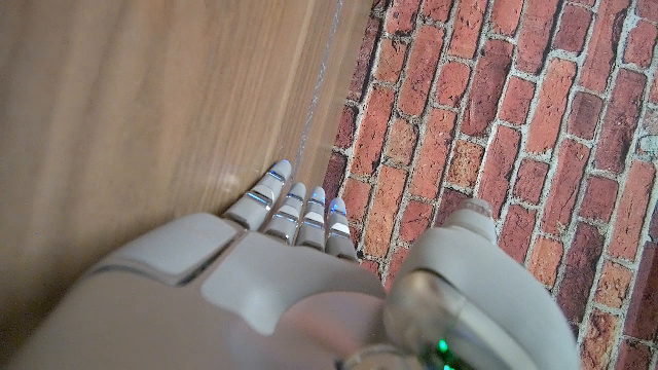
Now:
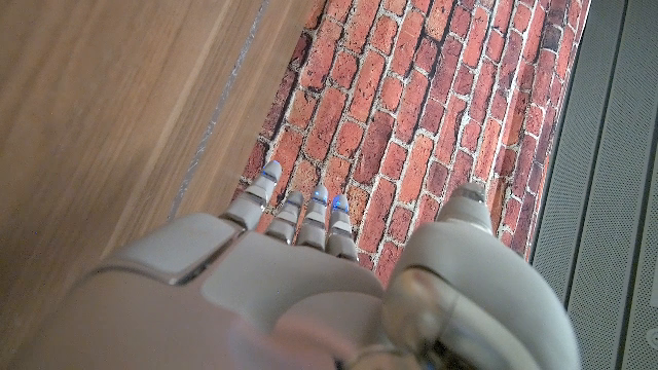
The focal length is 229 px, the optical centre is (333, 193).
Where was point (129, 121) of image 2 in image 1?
[271, 31]
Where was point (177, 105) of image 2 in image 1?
[303, 26]
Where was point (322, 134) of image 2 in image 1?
[417, 84]
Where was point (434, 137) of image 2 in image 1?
[577, 57]
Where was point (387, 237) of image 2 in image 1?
[512, 200]
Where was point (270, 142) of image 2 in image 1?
[359, 104]
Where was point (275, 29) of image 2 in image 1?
out of view
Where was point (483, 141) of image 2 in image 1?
out of view
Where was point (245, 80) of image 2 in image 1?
[345, 17]
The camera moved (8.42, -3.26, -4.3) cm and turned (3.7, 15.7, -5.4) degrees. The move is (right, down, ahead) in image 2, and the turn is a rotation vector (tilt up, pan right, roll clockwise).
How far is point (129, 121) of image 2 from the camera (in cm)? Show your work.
Match in image 1: (271, 31)
Lens distortion: small, but non-square pixels can throw off triangulation
Depth by eye ≈ 16.2 cm
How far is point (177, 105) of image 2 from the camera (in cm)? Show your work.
Match in image 1: (303, 26)
Lens distortion: small, but non-square pixels can throw off triangulation
Depth by eye ≈ 20.8 cm
